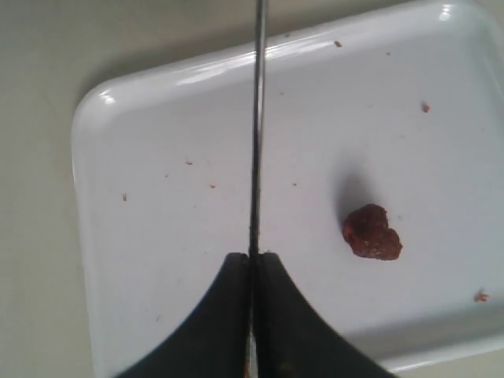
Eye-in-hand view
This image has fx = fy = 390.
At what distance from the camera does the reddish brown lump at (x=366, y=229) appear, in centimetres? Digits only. 19.6
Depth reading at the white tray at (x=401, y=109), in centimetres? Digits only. 23.0
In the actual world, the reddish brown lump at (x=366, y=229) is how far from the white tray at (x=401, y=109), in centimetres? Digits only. 8.0
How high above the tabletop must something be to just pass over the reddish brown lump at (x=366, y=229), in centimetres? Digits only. 2.2
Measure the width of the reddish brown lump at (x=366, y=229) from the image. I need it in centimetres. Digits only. 2.1
